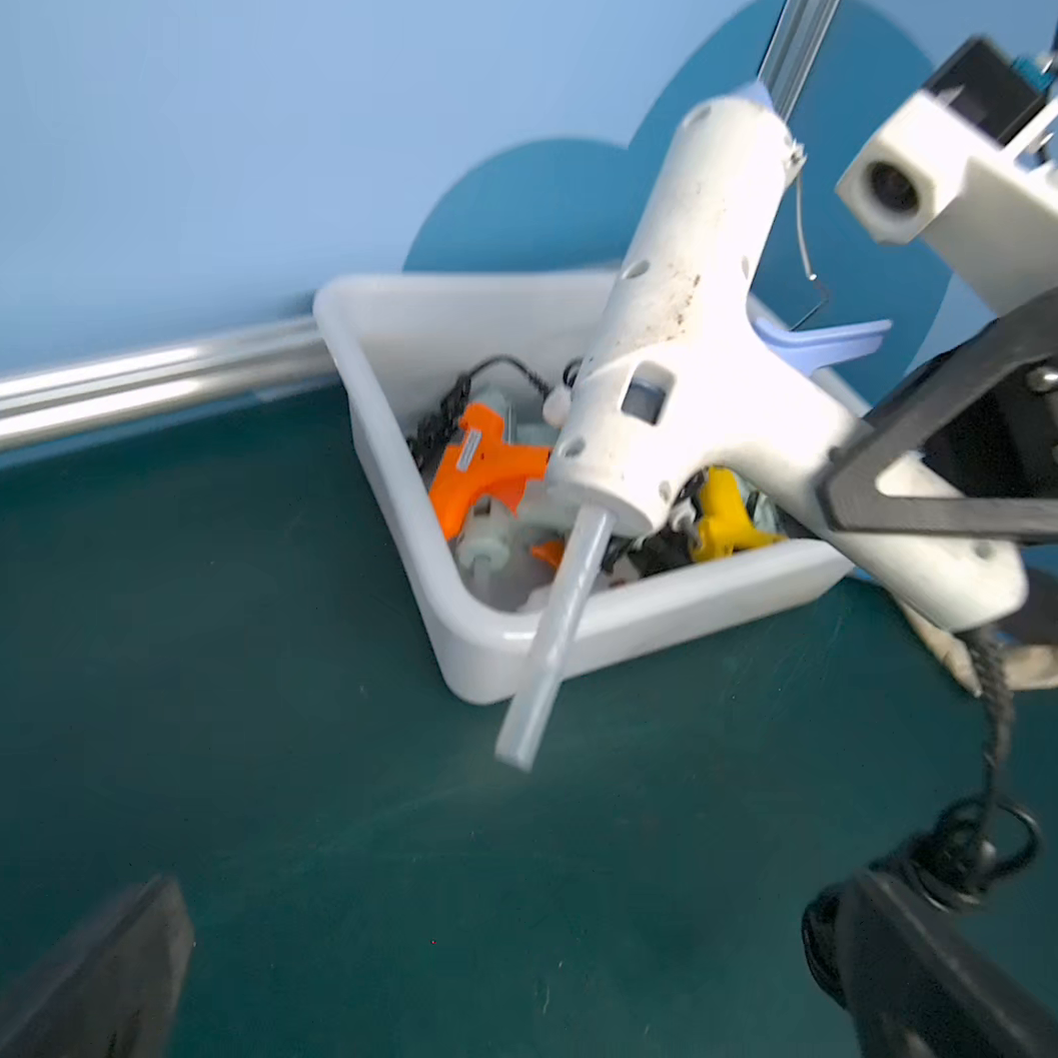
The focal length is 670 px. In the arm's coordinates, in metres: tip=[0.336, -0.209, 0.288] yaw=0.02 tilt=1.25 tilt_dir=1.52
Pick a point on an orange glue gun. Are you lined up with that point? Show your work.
Orange glue gun: pixel (487, 471)
Going straight down, the gripper lands: below the picture
Error right in the picture ~ 0.023 m
Error up in the picture ~ 0.288 m
Picture right, in the arm's axes = (cos(yaw), sin(yaw)) = (cos(0.02), sin(0.02)) = (1.000, 0.020)
Picture up, in the arm's axes = (-sin(yaw), cos(yaw)) = (-0.020, 1.000)
Move = error right * picture right + error up * picture up = 0.023 * (1.000, 0.020) + 0.288 * (-0.020, 1.000) = (0.017, 0.288) m
Target = tip + move = (0.336, -0.209) + (0.017, 0.288) = (0.353, 0.079) m
Length of the move = sqrt(0.017**2 + 0.288**2) = 0.289 m
Lined up (within 0.02 m)? 0.289 >= 0.02, so no
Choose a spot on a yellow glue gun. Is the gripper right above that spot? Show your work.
Yellow glue gun: pixel (726, 523)
Going straight down, the gripper lands: below the picture
Error right in the picture ~ 0.195 m
Error up in the picture ~ 0.283 m
Picture right, in the arm's axes = (cos(yaw), sin(yaw)) = (cos(0.02), sin(0.02)) = (1.000, 0.020)
Picture up, in the arm's axes = (-sin(yaw), cos(yaw)) = (-0.020, 1.000)
Move = error right * picture right + error up * picture up = 0.195 * (1.000, 0.020) + 0.283 * (-0.020, 1.000) = (0.189, 0.287) m
Target = tip + move = (0.336, -0.209) + (0.189, 0.287) = (0.525, 0.078) m
Length of the move = sqrt(0.189**2 + 0.287**2) = 0.344 m
Lined up (within 0.02 m)? 0.344 >= 0.02, so no
